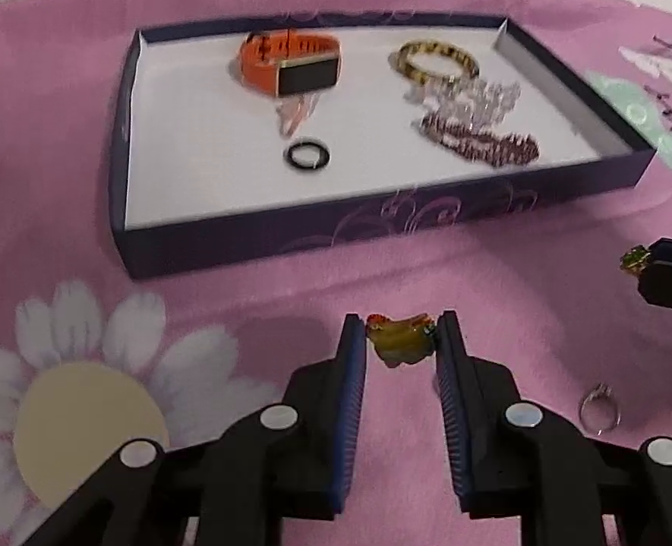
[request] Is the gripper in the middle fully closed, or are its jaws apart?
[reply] Its jaws are partly open, with a small item held between them.
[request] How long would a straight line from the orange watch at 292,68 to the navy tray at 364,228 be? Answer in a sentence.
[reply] Taking depth into account, the orange watch at 292,68 and the navy tray at 364,228 are 121mm apart.
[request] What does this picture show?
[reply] A dark gripper holds a small yellowish item over a pink floral cloth, near a shallow box containing a watch and some jewelry.
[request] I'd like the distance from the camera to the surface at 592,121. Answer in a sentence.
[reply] Judging by eye, the surface at 592,121 is 276mm from the camera.
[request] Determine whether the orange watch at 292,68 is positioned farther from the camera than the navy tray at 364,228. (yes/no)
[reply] yes
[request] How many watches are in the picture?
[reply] Just one
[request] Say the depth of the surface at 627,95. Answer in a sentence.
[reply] The estimated depth of the surface at 627,95 from the camera is 320mm.
